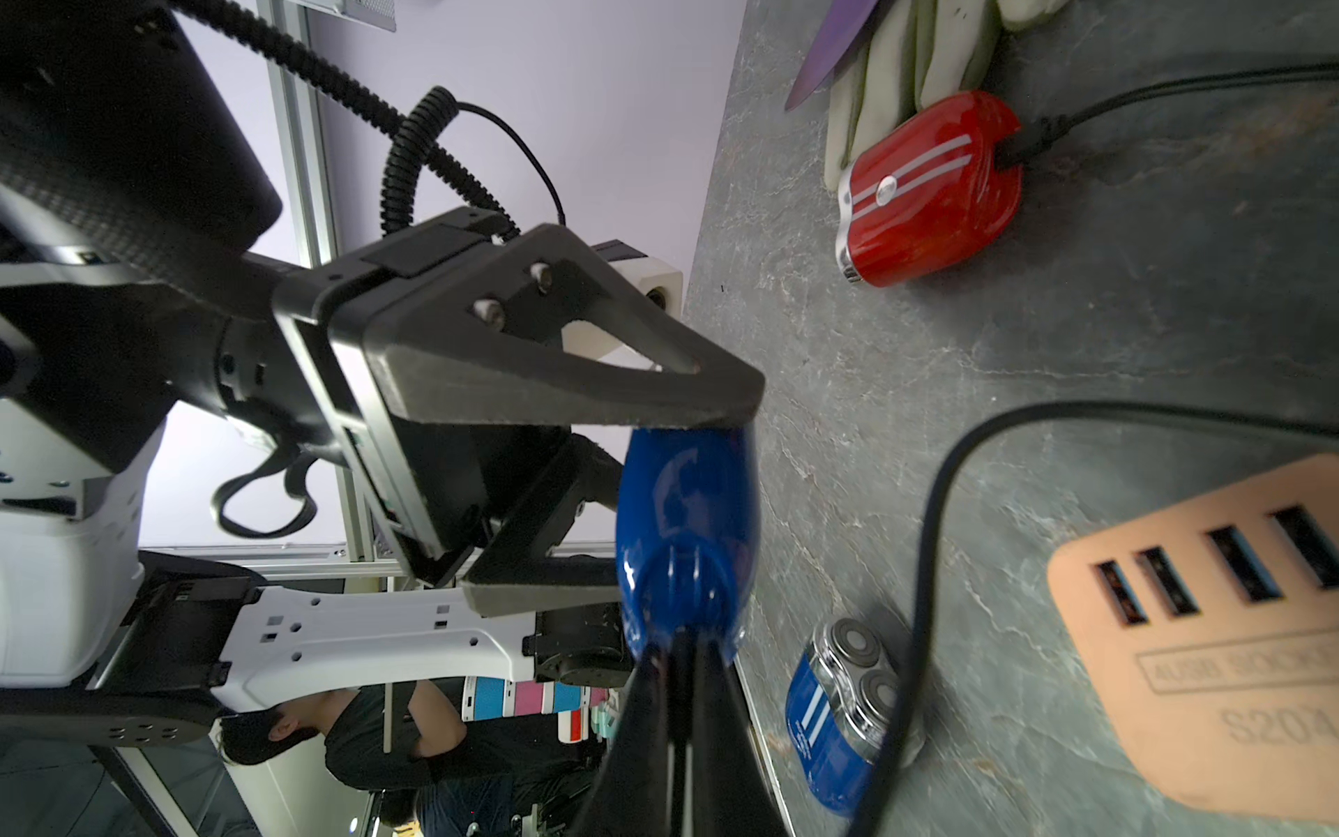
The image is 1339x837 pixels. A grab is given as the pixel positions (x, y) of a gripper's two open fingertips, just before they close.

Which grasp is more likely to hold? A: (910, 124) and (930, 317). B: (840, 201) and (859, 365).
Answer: A

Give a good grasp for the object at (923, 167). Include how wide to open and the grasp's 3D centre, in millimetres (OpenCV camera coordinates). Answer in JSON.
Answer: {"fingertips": [[962, 297], [968, 88]], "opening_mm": 74, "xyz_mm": [108, -74, 173]}

